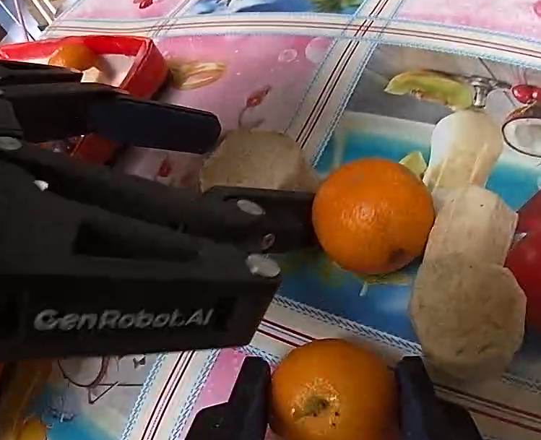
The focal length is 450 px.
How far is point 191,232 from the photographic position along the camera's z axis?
102 millimetres

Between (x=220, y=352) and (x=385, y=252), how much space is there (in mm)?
66

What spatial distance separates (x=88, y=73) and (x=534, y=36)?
9.04 inches

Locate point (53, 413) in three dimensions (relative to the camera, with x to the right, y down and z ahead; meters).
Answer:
(-0.093, 0.077, 0.157)

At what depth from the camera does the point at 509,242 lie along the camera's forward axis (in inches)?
4.38

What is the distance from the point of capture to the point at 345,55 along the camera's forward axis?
19.8cm

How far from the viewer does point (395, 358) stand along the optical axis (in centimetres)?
12.5

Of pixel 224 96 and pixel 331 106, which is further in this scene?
pixel 224 96

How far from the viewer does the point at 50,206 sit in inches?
2.77

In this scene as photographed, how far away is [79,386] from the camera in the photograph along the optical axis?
0.521 feet

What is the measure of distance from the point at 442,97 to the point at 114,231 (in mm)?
143

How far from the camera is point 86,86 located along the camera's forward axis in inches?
5.89

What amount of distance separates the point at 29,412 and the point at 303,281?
0.13 m

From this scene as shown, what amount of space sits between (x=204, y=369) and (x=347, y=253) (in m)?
0.06

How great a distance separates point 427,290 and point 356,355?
0.079ft

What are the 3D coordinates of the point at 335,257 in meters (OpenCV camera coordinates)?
(0.019, 0.011, 0.129)

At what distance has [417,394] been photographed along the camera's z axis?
92 mm

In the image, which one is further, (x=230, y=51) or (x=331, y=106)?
(x=230, y=51)

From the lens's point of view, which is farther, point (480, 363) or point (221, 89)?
point (221, 89)

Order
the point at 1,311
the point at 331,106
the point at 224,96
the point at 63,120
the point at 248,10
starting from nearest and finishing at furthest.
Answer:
the point at 1,311
the point at 63,120
the point at 331,106
the point at 224,96
the point at 248,10

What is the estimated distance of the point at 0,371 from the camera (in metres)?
0.17

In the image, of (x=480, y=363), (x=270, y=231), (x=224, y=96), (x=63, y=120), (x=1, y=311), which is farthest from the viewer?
(x=224, y=96)

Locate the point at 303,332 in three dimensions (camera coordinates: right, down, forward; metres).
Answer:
(0.010, 0.036, 0.140)
